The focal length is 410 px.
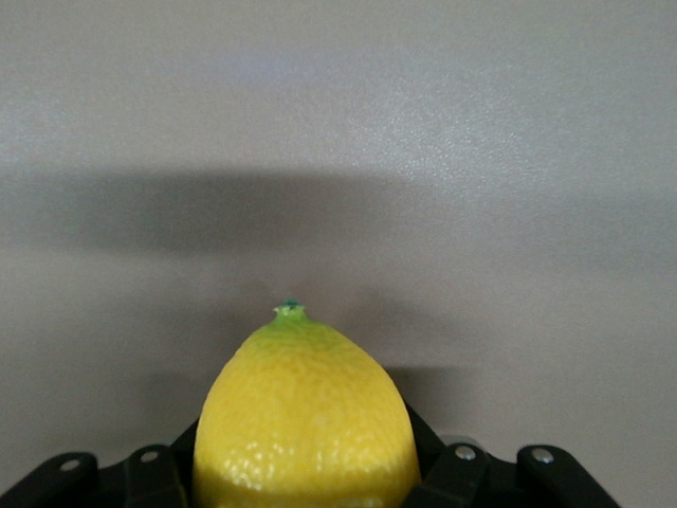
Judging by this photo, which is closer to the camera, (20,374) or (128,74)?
(128,74)

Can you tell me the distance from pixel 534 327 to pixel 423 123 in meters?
0.088

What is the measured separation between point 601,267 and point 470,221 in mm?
53

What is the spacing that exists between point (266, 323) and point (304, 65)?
0.311 feet

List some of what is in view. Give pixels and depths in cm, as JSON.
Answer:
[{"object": "lemon", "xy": [305, 418], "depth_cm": 10.2}]

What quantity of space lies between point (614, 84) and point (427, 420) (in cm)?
14.2

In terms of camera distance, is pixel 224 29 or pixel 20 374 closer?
pixel 224 29

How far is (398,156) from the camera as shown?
146 millimetres

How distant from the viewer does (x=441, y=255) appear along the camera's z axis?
6.00 inches

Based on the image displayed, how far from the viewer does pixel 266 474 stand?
9.6 centimetres

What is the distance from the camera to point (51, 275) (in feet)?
0.507

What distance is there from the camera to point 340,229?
151 millimetres

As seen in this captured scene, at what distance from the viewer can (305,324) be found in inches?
5.25

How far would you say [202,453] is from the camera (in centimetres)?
10.6

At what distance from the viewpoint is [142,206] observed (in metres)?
0.150

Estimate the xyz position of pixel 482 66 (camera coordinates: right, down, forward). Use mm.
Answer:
(49, -65, 140)

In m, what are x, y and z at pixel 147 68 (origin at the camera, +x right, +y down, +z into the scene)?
(-0.067, -0.065, 0.141)
